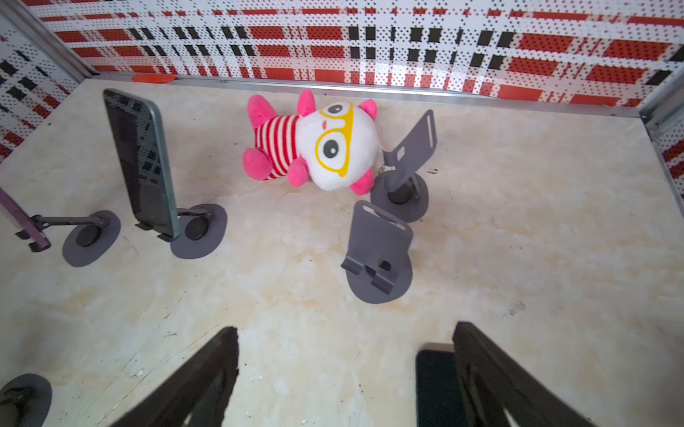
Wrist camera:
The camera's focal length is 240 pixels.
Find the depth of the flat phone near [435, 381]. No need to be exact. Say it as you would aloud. Two hundred forty-two millimetres.
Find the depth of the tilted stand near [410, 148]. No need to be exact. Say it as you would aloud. Two hundred seventy-three millimetres.
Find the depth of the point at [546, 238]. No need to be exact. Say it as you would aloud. Two hundred ninety-nine millimetres.
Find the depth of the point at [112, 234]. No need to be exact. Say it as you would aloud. Three hundred sixty-seven millimetres.
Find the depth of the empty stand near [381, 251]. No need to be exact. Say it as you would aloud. Two hundred thirty-two millimetres.
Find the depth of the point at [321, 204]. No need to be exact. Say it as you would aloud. Three hundred fifty-three millimetres.
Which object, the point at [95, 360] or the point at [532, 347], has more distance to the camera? The point at [95, 360].
